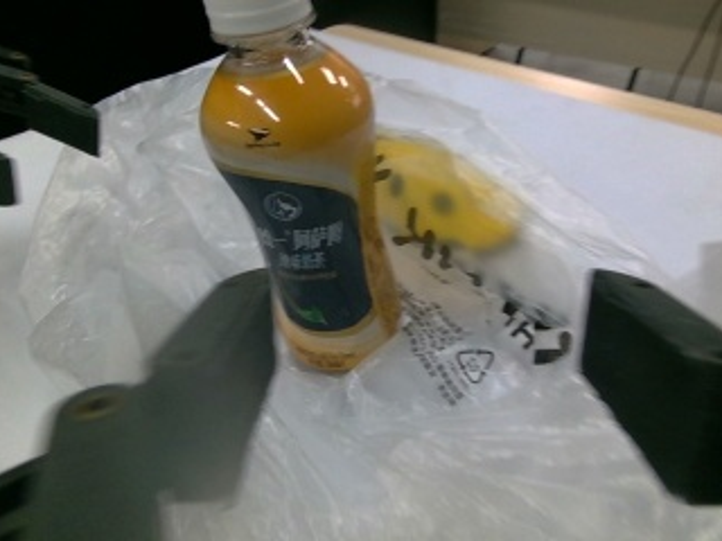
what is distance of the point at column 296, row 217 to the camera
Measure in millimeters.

169

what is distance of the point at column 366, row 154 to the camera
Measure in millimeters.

167

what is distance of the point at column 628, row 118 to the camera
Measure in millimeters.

358

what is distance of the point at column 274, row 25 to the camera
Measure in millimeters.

140

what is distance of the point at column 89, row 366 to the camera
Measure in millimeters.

258

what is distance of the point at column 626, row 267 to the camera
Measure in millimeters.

251

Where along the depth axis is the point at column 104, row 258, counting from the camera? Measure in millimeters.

324

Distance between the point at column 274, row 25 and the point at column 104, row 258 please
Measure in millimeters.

239

